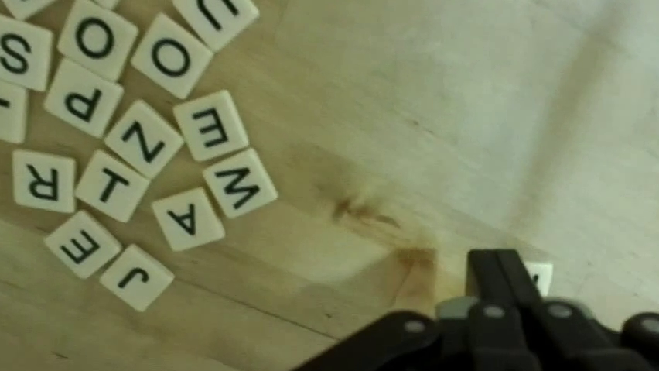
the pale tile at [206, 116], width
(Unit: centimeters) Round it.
2 centimeters
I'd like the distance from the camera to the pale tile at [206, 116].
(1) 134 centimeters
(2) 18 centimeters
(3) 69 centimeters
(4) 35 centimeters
2
